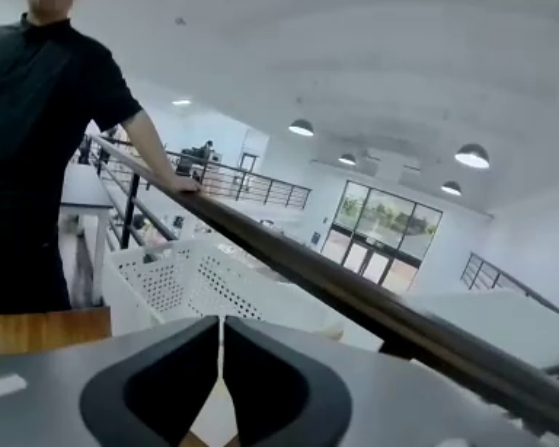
Prompt: i need the depth for the basket at (191, 277)
Give it in centimeters. Tell me briefly.
Response: Close to 52.7 cm.

Prompt: What depth would a depth sensor at the camera report for the spot at (270, 12)? Give it in centimeters. Answer in a sentence.
Response: The depth is 258.9 cm.

Prompt: How far is the spot at (267, 236) from me, looking through this camera? Give it in centimeters. Tell me briefly.
Response: 53.2 cm.

Prompt: Tell me how much more distant the spot at (322, 77) is than the spot at (220, 214). Give it in centimeters. Answer in a sentence.
Response: It's 345.1 cm deeper.

